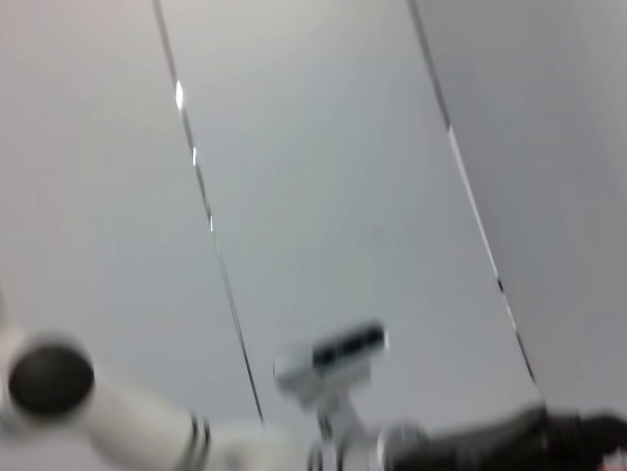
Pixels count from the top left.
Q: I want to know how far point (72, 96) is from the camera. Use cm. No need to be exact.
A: about 90 cm
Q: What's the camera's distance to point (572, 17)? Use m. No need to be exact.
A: about 0.72 m
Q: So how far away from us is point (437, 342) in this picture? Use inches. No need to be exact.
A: about 37 in
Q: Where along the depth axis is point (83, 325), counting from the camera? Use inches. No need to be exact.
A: about 34 in
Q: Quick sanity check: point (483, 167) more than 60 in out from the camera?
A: no
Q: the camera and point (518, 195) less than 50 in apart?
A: yes
